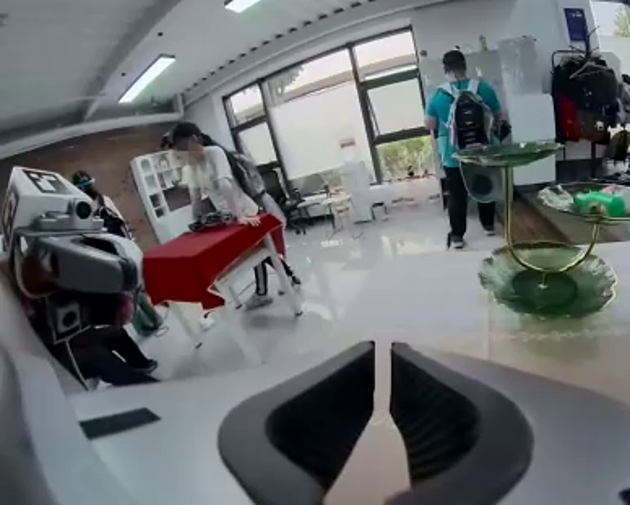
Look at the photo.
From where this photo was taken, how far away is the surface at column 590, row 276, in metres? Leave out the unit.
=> 0.25
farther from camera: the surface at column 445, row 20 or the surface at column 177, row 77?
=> surface at column 177, row 77
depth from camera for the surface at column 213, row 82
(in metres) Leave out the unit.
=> 3.82
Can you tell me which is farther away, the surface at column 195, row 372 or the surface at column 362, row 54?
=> surface at column 362, row 54
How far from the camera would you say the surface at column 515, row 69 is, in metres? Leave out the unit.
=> 1.59
